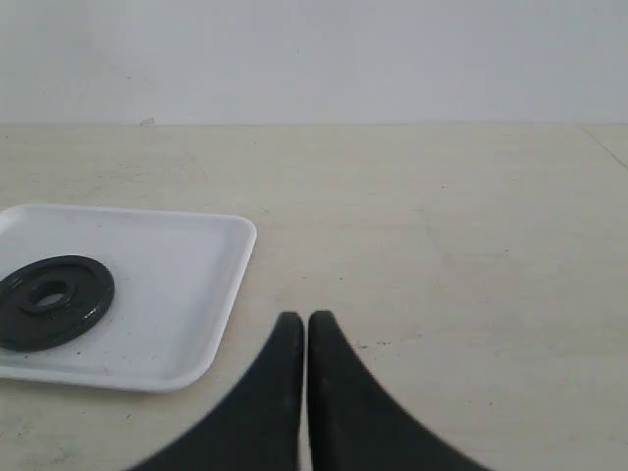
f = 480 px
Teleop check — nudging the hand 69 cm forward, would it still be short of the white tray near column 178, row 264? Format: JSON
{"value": false}

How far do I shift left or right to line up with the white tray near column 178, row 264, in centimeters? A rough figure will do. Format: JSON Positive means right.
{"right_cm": -11}

